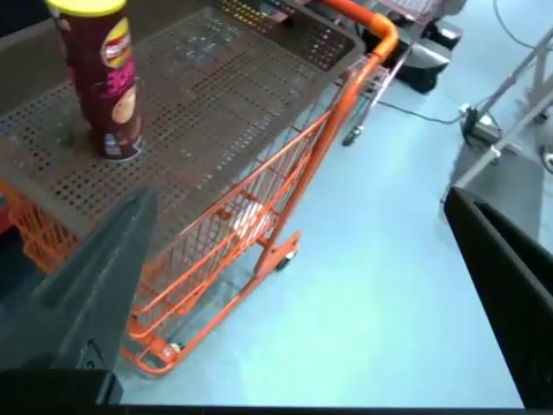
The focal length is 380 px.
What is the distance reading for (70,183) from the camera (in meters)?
0.462

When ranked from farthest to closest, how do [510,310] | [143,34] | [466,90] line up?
[466,90]
[143,34]
[510,310]

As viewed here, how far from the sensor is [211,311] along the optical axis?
1122 millimetres

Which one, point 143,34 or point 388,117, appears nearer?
point 143,34

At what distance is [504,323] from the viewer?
0.090 metres

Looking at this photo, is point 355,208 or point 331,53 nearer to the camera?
point 331,53

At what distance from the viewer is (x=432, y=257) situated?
4.848 ft

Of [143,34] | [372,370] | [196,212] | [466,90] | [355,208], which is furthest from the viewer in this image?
[466,90]

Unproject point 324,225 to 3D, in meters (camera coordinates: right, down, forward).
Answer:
(0.180, 0.067, 1.430)

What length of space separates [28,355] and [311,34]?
0.670 meters

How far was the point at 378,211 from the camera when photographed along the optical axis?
60.42 inches

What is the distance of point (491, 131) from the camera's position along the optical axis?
1.888 meters

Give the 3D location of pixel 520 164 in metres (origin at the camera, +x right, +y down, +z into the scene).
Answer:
(1.236, -0.219, 1.913)

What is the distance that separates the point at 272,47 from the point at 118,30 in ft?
1.266

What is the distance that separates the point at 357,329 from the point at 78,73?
1112 mm

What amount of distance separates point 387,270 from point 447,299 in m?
0.244

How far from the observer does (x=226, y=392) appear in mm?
1034

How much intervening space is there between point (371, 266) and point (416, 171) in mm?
585

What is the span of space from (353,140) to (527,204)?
2.880ft

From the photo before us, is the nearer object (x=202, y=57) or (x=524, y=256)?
(x=524, y=256)

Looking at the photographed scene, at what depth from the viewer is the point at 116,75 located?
1.282ft

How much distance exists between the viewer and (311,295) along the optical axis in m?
1.259

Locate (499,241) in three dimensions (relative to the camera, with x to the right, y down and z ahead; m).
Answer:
(0.054, 0.008, 0.091)
